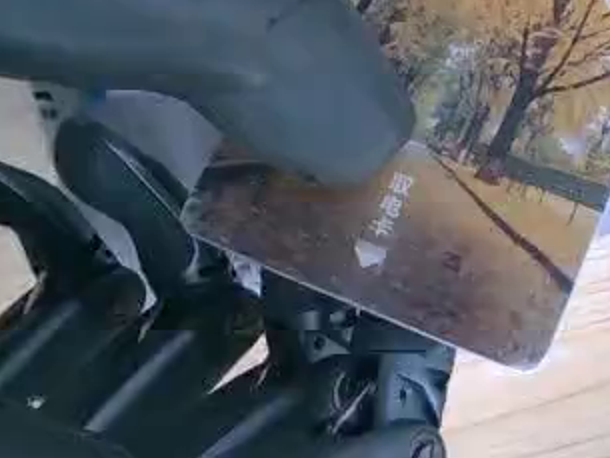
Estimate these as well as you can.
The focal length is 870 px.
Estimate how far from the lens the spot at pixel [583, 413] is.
Looks like 25.0 cm.

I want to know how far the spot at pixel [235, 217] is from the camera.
About 12.5 cm.

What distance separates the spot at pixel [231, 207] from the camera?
I'd say 12.6 cm.

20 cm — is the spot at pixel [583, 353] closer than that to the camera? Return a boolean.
false

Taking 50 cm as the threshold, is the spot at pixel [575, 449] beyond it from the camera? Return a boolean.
false

